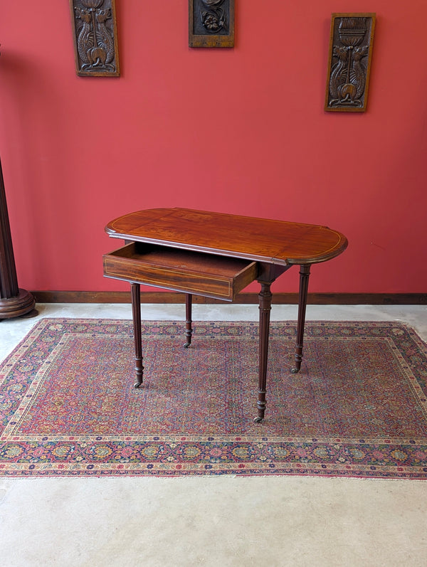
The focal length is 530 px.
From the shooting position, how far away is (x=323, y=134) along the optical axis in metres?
3.33

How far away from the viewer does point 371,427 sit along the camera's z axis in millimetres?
2350

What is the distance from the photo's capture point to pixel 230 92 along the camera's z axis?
3.26 metres

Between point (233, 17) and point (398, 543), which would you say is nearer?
point (398, 543)

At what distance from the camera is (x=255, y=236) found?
2.38 meters

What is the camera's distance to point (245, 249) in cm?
220

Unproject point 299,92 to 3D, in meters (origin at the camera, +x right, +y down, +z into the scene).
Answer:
(0.53, -1.17, 3.25)

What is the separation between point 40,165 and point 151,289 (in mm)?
1100

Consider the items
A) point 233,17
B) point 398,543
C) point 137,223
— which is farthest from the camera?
point 233,17

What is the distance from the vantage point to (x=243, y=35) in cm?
315

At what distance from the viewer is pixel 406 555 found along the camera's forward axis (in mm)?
1724

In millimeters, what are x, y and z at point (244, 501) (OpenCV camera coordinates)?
(114, 803, 1940)

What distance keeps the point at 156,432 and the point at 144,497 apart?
1.27 feet

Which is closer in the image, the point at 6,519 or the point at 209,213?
the point at 6,519

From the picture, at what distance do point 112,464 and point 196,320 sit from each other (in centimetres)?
142

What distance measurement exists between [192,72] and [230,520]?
253 centimetres

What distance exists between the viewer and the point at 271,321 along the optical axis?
339cm

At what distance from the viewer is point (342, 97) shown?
323cm

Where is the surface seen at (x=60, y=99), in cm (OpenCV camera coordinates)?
(-96, -115, 331)

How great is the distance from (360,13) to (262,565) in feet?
9.60

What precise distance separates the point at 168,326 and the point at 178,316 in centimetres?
17

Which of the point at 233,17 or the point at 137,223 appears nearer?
the point at 137,223

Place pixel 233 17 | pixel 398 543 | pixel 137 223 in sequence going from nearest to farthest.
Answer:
1. pixel 398 543
2. pixel 137 223
3. pixel 233 17
